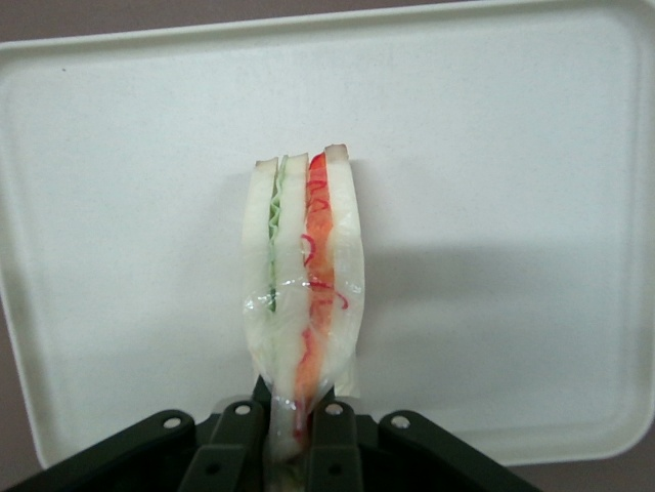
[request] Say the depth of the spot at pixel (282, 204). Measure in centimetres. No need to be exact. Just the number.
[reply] 17
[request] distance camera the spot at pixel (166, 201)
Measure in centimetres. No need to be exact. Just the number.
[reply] 23
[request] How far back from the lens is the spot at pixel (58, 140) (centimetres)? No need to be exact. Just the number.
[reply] 22
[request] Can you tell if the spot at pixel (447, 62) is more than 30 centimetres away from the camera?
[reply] no
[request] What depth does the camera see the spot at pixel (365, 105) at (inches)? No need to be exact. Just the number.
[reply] 9
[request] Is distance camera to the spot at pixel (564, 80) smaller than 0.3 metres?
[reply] yes
